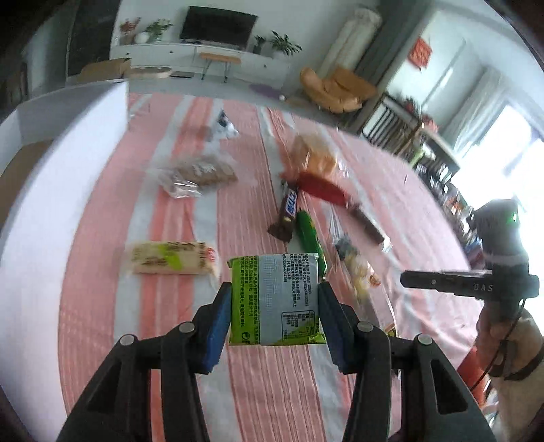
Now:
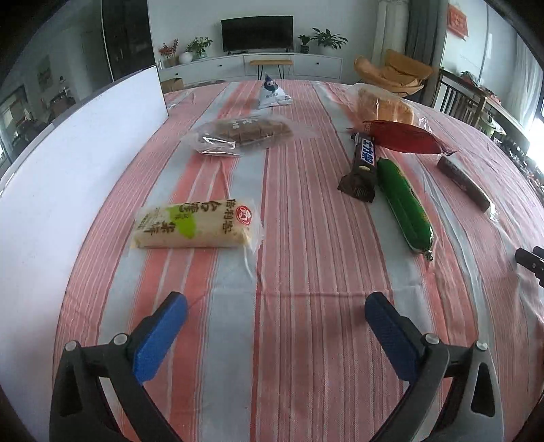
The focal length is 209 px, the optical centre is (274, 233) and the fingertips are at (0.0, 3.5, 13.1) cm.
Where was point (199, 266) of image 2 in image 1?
[184, 288]
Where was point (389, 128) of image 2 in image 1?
[312, 180]
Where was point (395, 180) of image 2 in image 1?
[307, 228]
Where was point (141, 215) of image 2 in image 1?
[130, 246]
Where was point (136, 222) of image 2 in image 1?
[128, 253]
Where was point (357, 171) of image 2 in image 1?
[282, 222]
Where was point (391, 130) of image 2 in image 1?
[313, 182]
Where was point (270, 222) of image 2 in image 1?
[224, 255]
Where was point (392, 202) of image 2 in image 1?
[303, 242]
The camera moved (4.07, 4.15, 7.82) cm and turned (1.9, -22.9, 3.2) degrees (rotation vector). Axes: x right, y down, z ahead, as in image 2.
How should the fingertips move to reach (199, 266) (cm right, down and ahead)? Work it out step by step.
In image 1: (184, 288)
Lens distortion: too large to triangulate
Depth ≈ 12.6 cm
Right of the camera ≈ -4.8 cm
Down from the camera ≈ 2.1 cm
Offset = (right, down, depth) − fingertips = (-4.8, 2.1, 12.6) − (0.0, 3.5, 13.1) = (-4.8, -1.4, -0.5) cm
Between the fingers? maybe
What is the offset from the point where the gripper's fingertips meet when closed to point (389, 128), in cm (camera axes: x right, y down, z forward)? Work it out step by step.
In image 1: (312, 180)
Lens distortion: too large to triangulate
Depth ≈ 18.8 cm
Right of the camera ≈ 13.0 cm
Down from the camera ≈ -11.9 cm
Offset = (right, down, depth) − fingertips = (13.0, -11.9, 18.8) − (0.0, 3.5, 13.1) = (13.0, -15.4, 5.7) cm
Between the fingers? no
